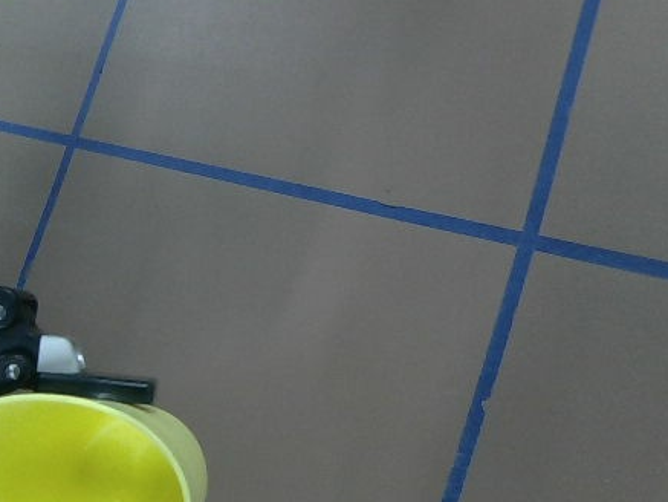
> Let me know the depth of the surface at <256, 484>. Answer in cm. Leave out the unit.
47.3
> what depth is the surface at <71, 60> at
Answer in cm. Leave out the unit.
64.2
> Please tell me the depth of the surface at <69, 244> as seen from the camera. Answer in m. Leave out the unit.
0.589
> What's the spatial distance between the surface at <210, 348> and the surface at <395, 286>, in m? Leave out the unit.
0.146
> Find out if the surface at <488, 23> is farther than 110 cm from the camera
No.
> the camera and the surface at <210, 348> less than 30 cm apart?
No.
